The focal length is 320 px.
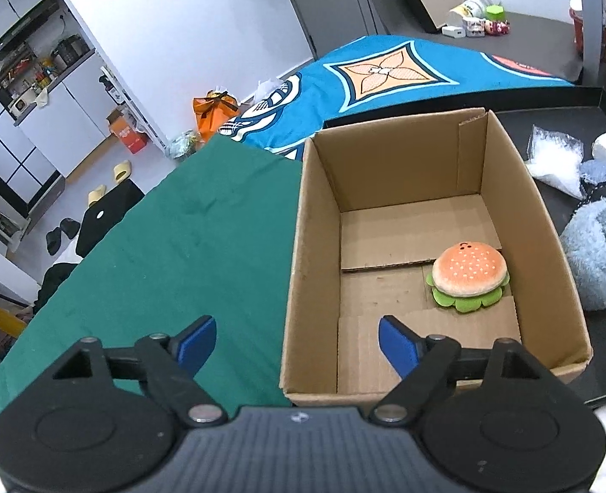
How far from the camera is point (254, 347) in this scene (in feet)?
0.876

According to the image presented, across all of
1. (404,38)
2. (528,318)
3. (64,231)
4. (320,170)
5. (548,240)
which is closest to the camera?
(548,240)

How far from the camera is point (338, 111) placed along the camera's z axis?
1.390 feet

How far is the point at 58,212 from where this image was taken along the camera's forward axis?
5.937ft

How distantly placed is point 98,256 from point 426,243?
18.73 inches

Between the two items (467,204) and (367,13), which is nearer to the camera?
(467,204)

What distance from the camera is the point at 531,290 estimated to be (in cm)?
16.1

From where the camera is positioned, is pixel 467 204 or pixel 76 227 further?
pixel 76 227

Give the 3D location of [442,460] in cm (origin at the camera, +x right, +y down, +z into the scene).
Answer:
(2.5, 3.8, 4.3)

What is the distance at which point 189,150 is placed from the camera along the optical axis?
1.195 m

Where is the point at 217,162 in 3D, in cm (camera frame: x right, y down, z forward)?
(-13.0, -12.8, 45.9)

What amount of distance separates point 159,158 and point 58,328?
1339mm

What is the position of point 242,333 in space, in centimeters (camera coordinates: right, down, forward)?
(-5.5, 8.0, 28.0)

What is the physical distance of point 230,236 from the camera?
358 mm

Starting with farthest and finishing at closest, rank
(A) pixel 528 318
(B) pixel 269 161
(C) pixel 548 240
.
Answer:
1. (B) pixel 269 161
2. (A) pixel 528 318
3. (C) pixel 548 240

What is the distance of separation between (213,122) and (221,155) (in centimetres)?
82.6

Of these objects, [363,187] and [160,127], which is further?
[160,127]

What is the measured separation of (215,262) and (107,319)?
18.2 centimetres

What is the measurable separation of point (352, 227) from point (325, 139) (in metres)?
0.084

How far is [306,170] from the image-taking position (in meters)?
0.213

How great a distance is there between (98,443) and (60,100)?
8.340 feet

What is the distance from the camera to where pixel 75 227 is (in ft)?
4.785

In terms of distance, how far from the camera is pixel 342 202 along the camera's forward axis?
29.0cm
